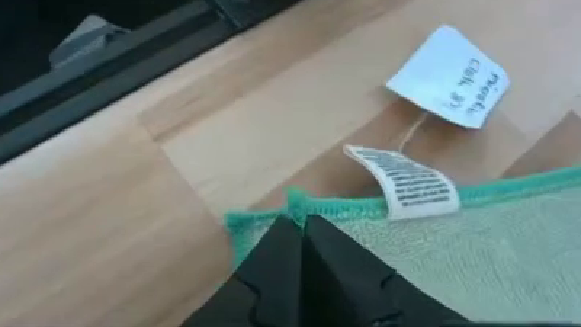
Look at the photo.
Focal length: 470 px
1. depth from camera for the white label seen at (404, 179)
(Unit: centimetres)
approximately 14.8 centimeters
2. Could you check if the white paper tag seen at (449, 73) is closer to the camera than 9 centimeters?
no
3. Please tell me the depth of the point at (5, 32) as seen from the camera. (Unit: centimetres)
approximately 14.7 centimeters
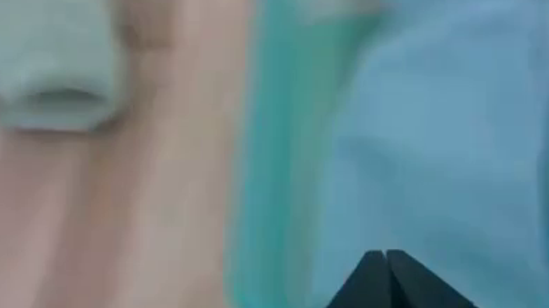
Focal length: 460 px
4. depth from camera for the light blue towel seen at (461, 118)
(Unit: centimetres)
approximately 16.9 centimeters
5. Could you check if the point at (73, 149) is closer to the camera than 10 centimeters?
no
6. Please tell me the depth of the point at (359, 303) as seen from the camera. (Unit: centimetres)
approximately 7.4 centimeters
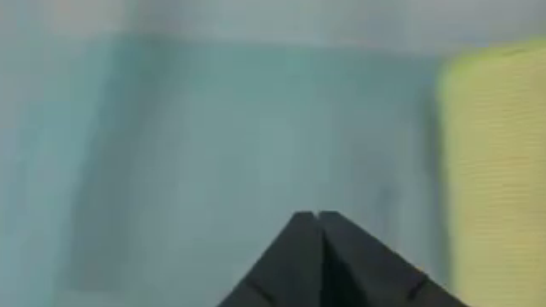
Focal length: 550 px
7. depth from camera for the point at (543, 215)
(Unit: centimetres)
approximately 18.5 centimeters
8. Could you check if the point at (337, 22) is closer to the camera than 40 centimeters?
yes
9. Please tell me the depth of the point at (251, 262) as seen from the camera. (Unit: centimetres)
approximately 22.2 centimeters
